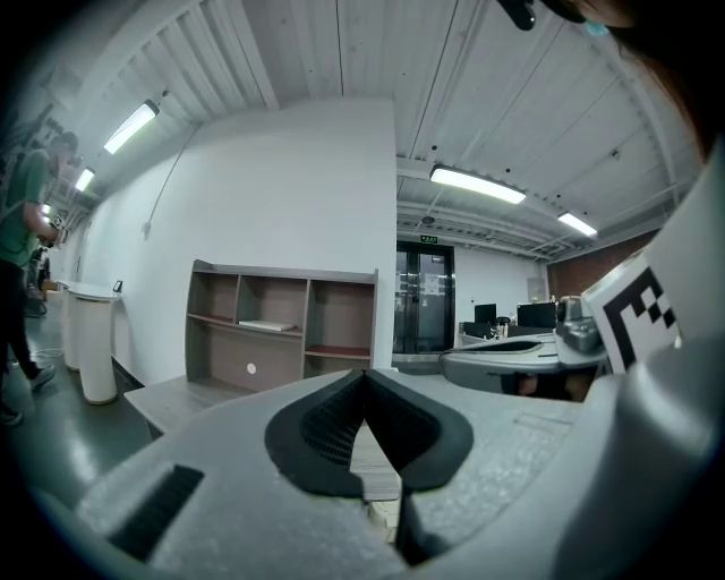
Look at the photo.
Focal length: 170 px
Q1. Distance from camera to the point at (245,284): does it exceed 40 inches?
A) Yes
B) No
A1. B

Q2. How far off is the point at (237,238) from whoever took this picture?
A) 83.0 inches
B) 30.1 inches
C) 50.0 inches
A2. B

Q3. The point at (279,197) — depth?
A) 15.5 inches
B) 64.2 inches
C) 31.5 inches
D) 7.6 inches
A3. C

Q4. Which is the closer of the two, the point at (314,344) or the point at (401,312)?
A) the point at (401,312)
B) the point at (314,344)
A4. B

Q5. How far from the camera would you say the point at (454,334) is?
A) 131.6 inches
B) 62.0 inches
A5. A

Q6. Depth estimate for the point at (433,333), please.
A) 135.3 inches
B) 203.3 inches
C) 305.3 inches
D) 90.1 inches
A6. A

